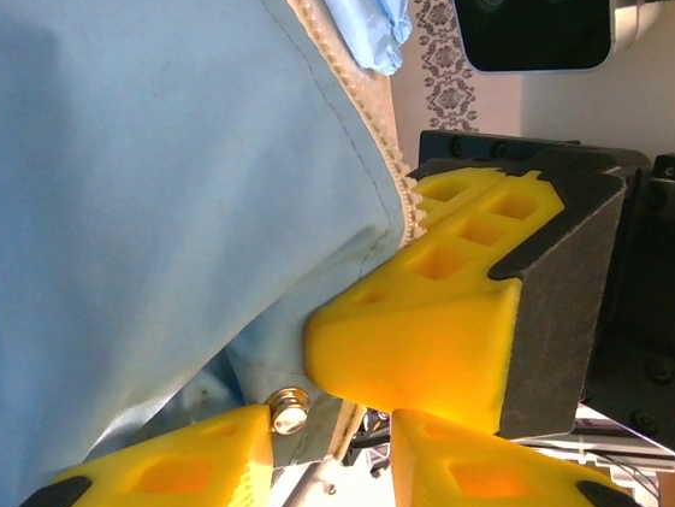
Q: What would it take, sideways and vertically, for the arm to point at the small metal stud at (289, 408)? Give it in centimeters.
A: 0.8cm to the left and 0.6cm up
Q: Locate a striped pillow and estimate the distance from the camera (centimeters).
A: I don't see any striped pillow in this image.
